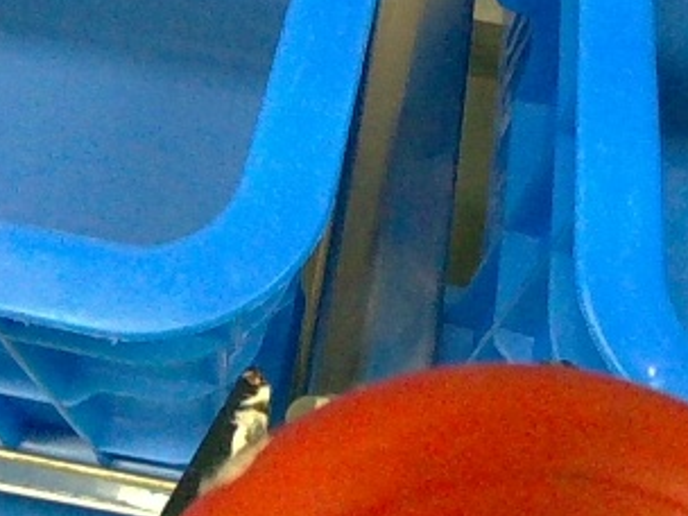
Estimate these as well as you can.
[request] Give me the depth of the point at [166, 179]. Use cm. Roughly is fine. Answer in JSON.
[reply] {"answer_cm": 32}
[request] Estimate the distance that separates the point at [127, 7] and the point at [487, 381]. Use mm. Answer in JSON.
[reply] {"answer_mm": 317}
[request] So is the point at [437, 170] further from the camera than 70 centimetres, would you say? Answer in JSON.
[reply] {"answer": false}
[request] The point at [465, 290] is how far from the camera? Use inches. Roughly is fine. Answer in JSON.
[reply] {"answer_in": 11}
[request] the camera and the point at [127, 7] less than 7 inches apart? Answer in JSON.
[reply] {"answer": false}
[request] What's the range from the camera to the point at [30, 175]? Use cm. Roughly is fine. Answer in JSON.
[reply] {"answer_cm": 32}
